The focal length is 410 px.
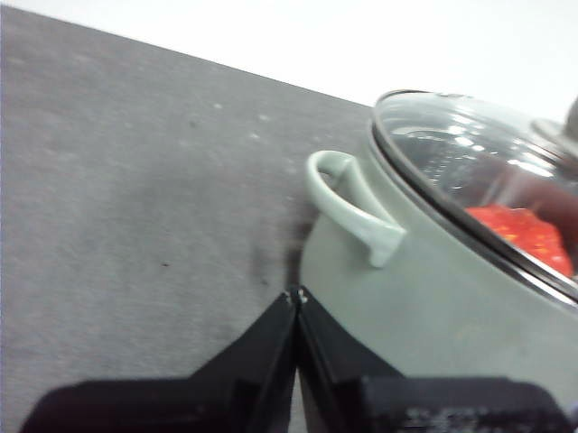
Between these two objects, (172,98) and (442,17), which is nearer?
(172,98)

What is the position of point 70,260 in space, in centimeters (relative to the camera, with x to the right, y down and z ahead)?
(-14.3, 2.8, 26.3)

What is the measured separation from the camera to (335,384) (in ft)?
0.236

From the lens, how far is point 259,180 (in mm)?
420

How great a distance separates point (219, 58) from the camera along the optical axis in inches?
27.00

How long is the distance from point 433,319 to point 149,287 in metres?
0.177

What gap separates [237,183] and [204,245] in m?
0.103

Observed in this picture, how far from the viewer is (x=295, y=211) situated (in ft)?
1.297

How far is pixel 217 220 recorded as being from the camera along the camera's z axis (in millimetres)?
344

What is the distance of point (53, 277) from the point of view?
0.249 meters

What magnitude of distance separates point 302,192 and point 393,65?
0.431 m

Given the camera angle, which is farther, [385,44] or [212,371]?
[385,44]

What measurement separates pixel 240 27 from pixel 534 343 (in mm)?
639

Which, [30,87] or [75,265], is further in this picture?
[30,87]

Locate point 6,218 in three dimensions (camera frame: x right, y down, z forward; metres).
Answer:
(-0.192, 0.001, 0.273)

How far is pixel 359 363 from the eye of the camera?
8.4 centimetres

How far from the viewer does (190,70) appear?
61.1cm
